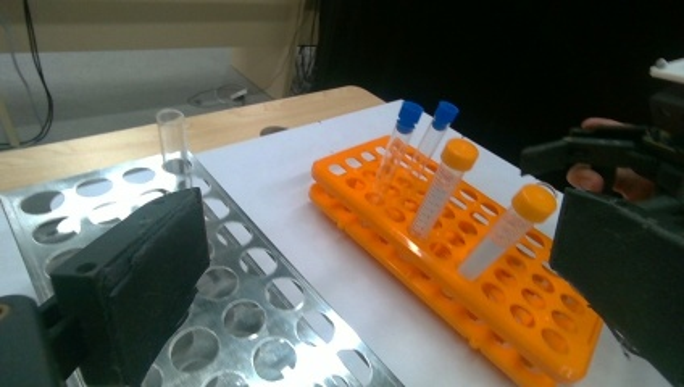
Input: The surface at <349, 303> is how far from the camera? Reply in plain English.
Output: The surface at <349, 303> sits about 26 centimeters away.
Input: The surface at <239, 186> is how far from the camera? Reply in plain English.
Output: The surface at <239, 186> sits about 34 centimeters away.
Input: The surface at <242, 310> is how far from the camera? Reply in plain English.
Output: The surface at <242, 310> sits about 16 centimeters away.
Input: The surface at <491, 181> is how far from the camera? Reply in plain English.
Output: The surface at <491, 181> sits about 45 centimeters away.
